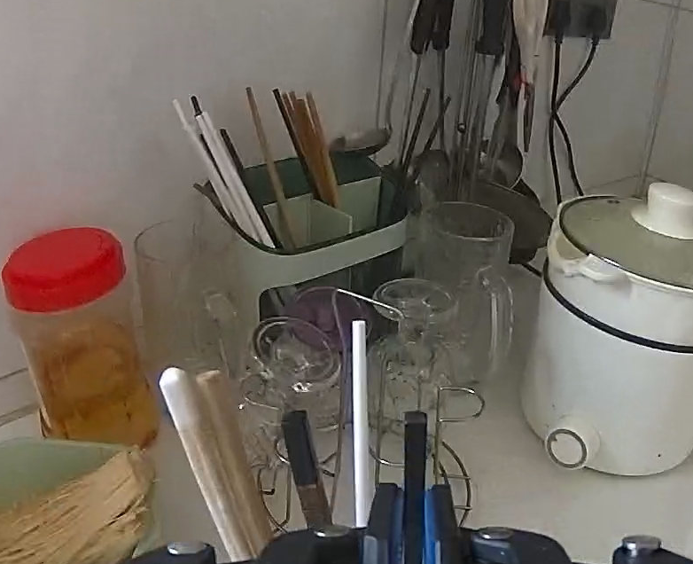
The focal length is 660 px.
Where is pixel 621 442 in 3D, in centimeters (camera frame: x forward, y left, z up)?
(47.5, -21.3, -12.3)

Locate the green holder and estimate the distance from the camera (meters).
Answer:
(319, 233), 0.564 meters

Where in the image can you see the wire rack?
[449,413]

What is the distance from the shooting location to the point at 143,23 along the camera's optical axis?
1.572 feet

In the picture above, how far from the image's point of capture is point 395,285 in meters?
0.488

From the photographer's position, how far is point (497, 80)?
1.985 ft

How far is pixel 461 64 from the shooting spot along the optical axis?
0.622m

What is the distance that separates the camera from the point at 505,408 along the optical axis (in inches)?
22.75

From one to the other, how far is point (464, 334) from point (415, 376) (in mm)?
57

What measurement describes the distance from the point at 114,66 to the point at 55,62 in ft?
0.163

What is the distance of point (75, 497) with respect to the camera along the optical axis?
1.174 ft

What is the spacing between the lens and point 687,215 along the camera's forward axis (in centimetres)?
44.9

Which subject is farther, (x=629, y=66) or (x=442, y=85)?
(x=629, y=66)

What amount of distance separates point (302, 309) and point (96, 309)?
146mm

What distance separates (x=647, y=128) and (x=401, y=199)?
672 mm

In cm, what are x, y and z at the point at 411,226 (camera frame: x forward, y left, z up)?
(57.8, -5.6, 4.9)

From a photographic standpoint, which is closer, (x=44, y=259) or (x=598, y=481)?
(x=44, y=259)

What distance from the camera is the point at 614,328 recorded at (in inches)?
17.39

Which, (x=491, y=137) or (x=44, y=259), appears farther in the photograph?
(x=491, y=137)
